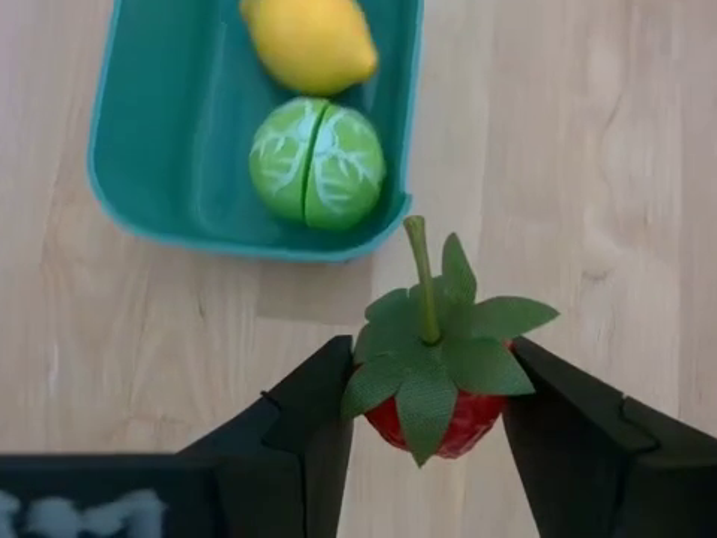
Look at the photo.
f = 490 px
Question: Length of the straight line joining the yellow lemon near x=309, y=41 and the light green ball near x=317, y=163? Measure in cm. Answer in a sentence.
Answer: The yellow lemon near x=309, y=41 and the light green ball near x=317, y=163 sit about 5.0 cm from each other.

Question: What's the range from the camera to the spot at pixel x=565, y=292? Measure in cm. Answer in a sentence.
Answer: Along the camera's viewing axis, the spot at pixel x=565, y=292 is 21.3 cm out.

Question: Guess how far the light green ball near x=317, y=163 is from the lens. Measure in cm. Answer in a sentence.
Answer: The picture puts the light green ball near x=317, y=163 at a depth of 17.4 cm.

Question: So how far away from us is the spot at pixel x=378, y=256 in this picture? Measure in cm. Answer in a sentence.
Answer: The spot at pixel x=378, y=256 sits 21.4 cm from the camera.

